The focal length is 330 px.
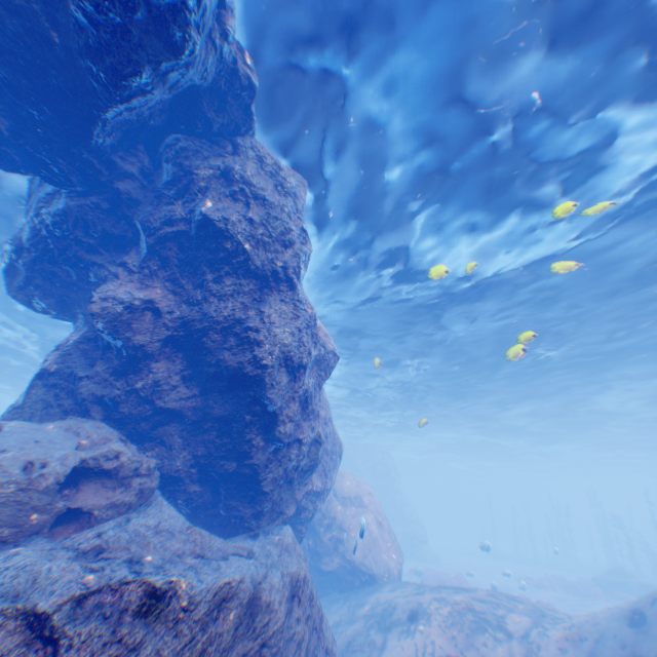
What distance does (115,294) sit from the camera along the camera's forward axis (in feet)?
22.9

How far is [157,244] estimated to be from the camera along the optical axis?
754cm

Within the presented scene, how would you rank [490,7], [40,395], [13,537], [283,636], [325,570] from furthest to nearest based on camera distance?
[325,570], [40,395], [490,7], [283,636], [13,537]

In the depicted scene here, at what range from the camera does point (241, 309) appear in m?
7.52

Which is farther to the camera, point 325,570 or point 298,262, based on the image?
point 325,570

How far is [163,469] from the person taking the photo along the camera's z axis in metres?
7.65

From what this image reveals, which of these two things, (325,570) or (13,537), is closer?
(13,537)

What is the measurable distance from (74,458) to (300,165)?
866 centimetres

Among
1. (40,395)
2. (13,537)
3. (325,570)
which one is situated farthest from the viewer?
(325,570)

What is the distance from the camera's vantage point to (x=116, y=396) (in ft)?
23.8

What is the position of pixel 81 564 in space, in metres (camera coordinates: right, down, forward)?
(-3.16, 3.02, 4.21)

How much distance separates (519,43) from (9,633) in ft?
38.9

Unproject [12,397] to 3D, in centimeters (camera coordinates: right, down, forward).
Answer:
(-3399, 746, 3538)

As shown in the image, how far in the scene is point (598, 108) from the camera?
25.2 ft

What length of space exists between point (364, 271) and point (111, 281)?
883 centimetres

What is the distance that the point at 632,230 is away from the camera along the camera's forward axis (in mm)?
10727

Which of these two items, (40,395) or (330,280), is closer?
(40,395)

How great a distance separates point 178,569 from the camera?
4852 mm

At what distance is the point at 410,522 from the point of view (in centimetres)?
3947

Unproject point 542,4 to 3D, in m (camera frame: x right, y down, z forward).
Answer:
(4.04, -6.11, 6.20)

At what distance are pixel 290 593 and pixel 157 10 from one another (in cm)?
949

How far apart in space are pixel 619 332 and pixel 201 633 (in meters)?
20.4

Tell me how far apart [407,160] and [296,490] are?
380 inches
